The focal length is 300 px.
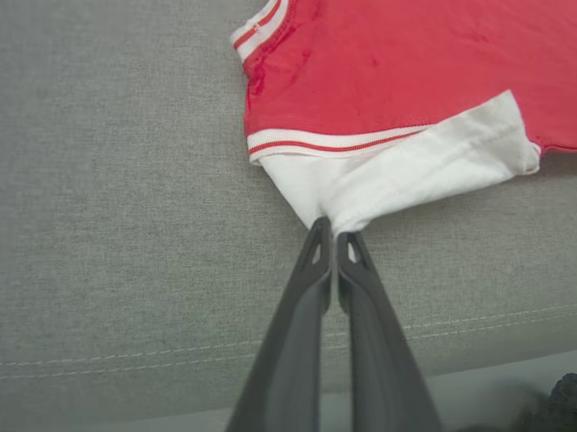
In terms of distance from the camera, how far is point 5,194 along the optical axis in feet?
0.571

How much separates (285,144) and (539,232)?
0.184m

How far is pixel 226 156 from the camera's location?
0.188 m

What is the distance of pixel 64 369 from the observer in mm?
152

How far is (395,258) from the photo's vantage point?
17.3cm

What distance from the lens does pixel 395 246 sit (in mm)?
175

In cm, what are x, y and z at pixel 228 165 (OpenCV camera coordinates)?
(-3.7, -3.2, 18.6)

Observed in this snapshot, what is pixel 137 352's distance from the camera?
15.5cm

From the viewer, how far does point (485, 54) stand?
0.750 feet

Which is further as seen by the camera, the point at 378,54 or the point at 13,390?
the point at 378,54

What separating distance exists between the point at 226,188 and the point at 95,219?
0.071 m

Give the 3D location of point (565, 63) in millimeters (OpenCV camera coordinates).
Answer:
(260, -145, 234)

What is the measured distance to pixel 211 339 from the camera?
15.7 centimetres

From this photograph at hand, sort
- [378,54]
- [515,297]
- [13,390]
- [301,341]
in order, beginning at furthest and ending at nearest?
[378,54] > [515,297] > [13,390] > [301,341]

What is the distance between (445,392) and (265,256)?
13.2 centimetres

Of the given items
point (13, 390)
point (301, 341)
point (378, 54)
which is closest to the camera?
point (301, 341)

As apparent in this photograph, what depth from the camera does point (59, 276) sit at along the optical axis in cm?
16.1

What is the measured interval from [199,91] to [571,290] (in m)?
0.288

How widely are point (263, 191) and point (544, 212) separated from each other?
198 millimetres

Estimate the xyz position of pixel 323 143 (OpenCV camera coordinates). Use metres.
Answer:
(0.022, -0.045, 0.176)

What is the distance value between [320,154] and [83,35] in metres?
0.199

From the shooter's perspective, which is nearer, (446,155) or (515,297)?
(446,155)

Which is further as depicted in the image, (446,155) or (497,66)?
(497,66)
